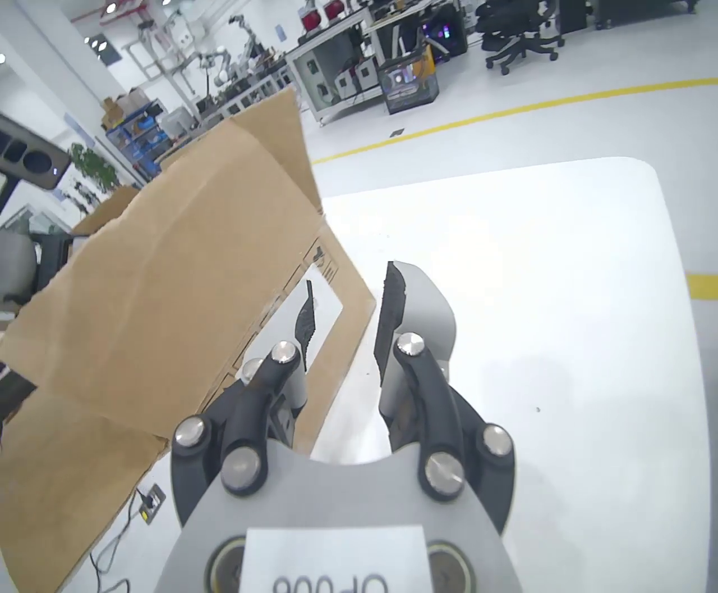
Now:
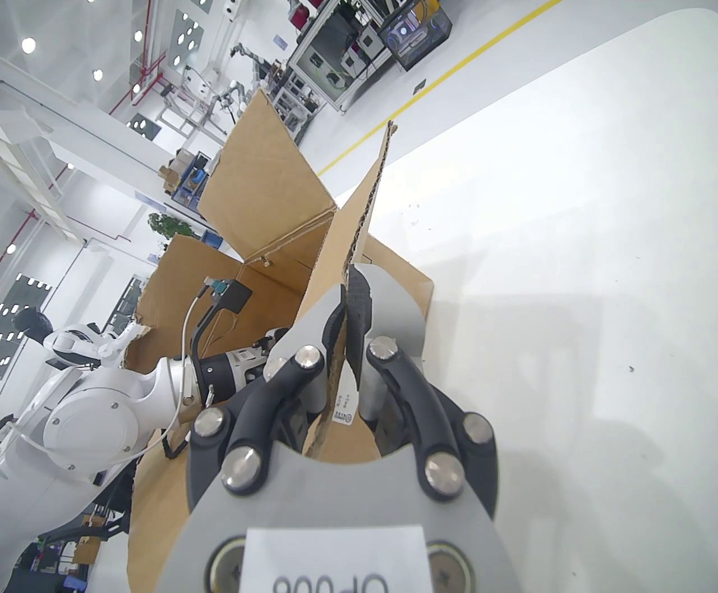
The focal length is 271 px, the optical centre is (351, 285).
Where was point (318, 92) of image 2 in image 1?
[304, 96]
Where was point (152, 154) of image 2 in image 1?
[101, 81]
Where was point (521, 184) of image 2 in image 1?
[476, 248]
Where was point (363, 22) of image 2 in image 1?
[366, 54]
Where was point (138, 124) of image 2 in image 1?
[97, 44]
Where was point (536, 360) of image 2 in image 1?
[462, 390]
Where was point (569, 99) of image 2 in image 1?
[526, 196]
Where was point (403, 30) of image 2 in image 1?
[398, 78]
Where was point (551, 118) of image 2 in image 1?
[509, 205]
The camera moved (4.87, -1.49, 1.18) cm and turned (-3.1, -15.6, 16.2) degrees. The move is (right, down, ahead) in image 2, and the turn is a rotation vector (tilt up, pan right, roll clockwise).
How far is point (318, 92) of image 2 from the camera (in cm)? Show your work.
Match in image 1: (304, 96)
Lens distortion: small
Without the rotation = (304, 96) rotated by (3.1, 15.6, -16.2) degrees = (324, 92)
Shift in x = 324 − 318 = 6 px, too small to triangulate
Estimated depth ≈ 332.6 cm
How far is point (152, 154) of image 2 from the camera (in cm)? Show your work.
Match in image 1: (101, 81)
Lens distortion: too large to triangulate
Estimated depth ≈ 559.2 cm
